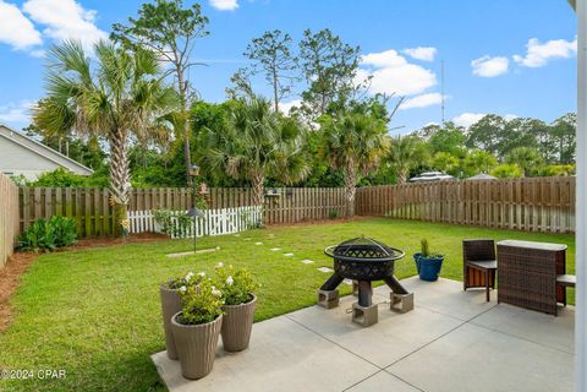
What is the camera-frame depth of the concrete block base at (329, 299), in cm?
355.5
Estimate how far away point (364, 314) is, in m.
3.129
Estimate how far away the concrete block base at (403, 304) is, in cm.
342.2
